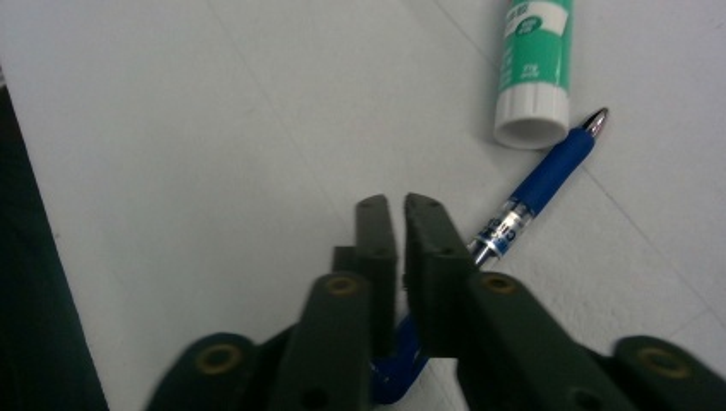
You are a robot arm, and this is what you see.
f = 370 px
Question: What distance is the surface at (214, 235) from the camera at (mm)?
Answer: 152

Question: What distance is the surface at (196, 23) from the camera at (mm)?
Answer: 185

Question: What distance is the surface at (52, 367) from the camera at (mm)?
Answer: 142

